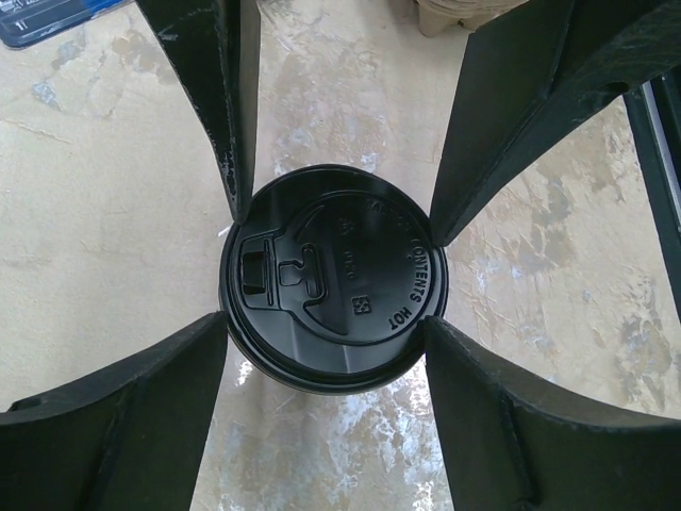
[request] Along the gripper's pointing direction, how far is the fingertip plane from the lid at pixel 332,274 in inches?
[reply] Approximately 0.6 in.
